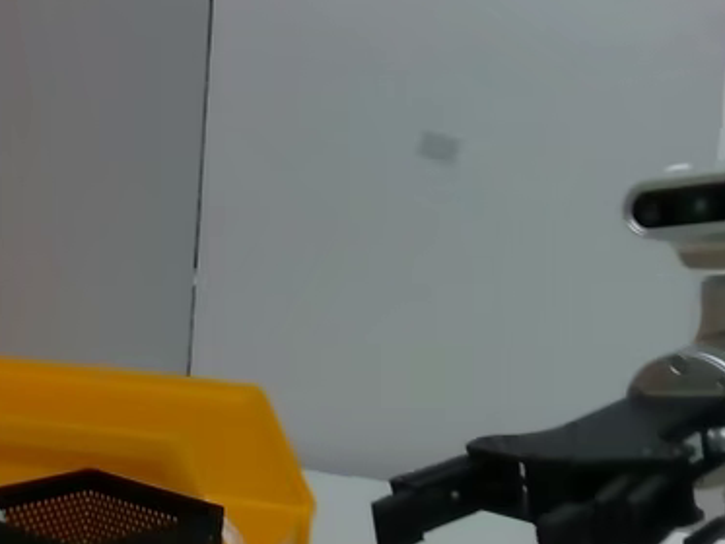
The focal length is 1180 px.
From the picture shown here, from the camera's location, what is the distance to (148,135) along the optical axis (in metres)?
0.89

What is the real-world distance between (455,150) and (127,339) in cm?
28.9

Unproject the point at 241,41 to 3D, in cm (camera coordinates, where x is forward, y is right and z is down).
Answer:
(95.4, -9.6, -18.4)

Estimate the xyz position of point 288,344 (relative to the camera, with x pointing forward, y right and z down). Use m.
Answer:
(0.962, -0.060, 0.060)

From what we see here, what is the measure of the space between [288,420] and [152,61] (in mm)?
306

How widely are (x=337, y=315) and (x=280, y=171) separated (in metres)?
0.12

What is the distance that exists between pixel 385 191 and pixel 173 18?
208mm

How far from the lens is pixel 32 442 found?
490 millimetres

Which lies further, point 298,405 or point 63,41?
point 298,405

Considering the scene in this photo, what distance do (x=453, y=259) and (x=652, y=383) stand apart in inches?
16.47

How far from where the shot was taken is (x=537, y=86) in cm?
89.7

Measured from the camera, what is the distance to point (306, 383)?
960mm

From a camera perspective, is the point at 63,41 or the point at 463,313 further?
the point at 463,313

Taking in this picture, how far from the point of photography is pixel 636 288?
2.912 feet

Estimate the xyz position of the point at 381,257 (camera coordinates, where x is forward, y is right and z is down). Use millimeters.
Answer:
(936, 15, -12)

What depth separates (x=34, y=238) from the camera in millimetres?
764

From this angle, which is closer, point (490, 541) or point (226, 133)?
point (490, 541)

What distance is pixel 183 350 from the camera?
0.97m

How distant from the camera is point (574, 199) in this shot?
2.936ft

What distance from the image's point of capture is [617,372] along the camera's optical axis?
89.5 cm

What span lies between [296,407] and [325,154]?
0.679 feet
